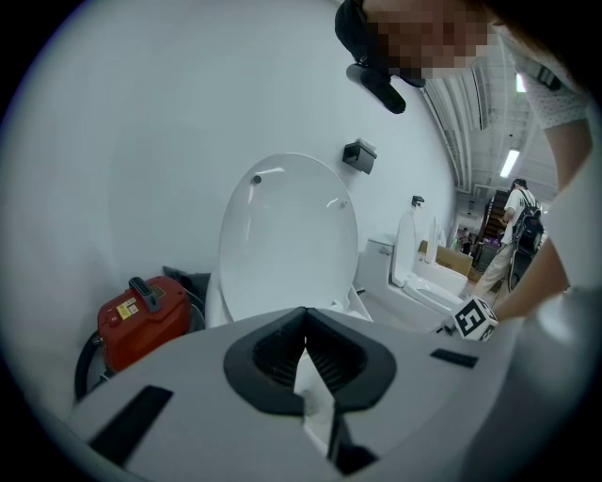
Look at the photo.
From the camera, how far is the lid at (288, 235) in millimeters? 312 millimetres
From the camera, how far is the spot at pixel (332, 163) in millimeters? 702 millimetres
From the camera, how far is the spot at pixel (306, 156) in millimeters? 315 millimetres
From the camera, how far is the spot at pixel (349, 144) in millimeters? 677 millimetres
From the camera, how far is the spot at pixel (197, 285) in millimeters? 421 millimetres
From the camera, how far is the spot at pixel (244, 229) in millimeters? 251 millimetres
